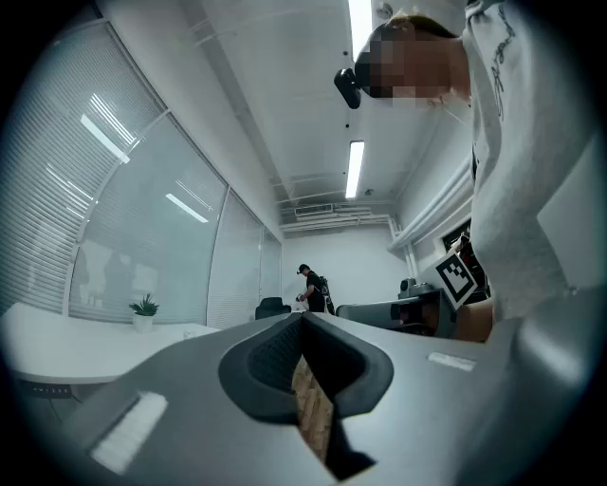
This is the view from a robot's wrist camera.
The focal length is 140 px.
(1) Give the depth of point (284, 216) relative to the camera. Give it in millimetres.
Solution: 3704
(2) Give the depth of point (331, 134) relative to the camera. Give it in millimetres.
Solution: 1954
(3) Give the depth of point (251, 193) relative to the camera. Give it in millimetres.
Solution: 2136
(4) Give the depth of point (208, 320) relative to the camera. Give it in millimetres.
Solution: 1054
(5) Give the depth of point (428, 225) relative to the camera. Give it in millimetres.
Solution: 2145
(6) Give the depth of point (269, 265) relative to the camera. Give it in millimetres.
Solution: 2644
